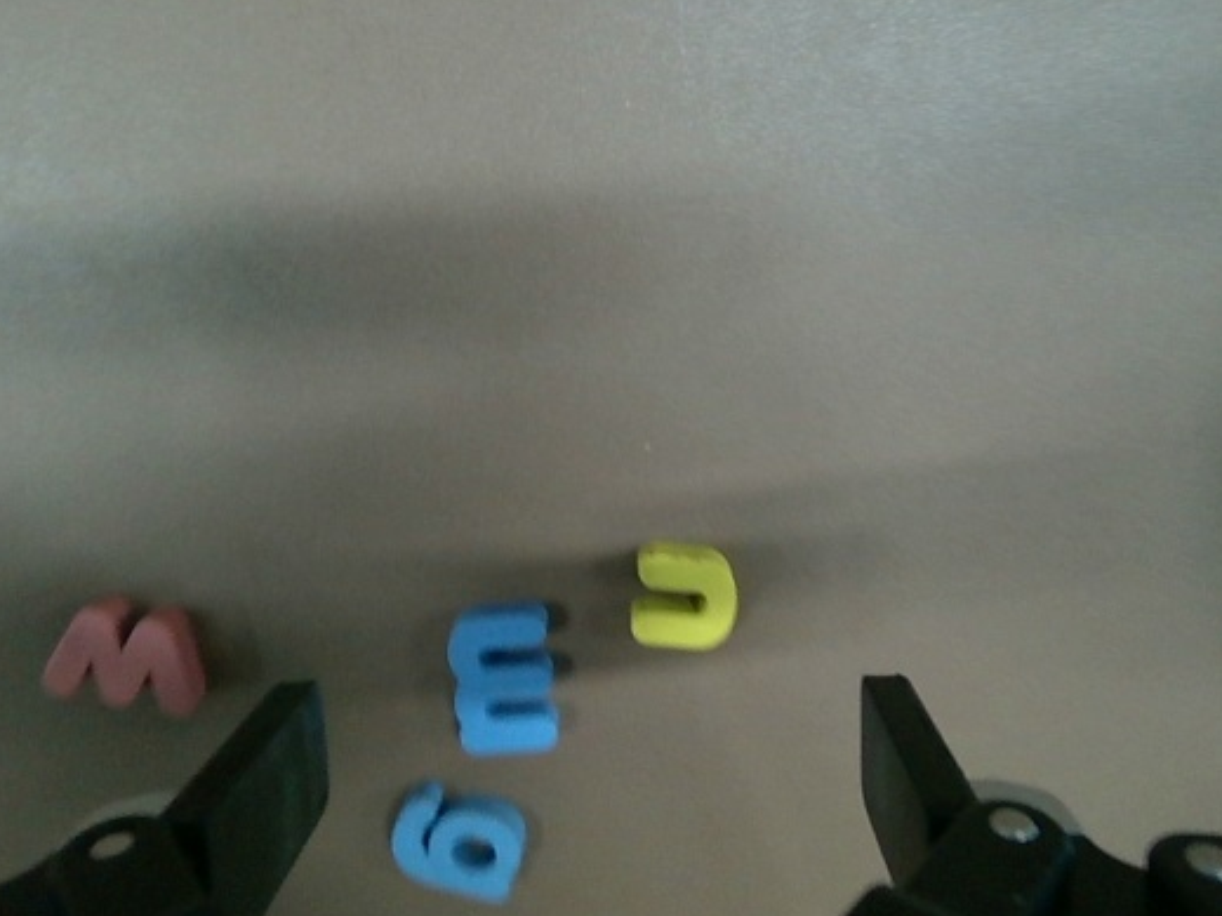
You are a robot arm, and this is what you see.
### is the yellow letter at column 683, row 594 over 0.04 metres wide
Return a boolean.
false

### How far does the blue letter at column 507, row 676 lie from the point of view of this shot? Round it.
about 0.22 metres

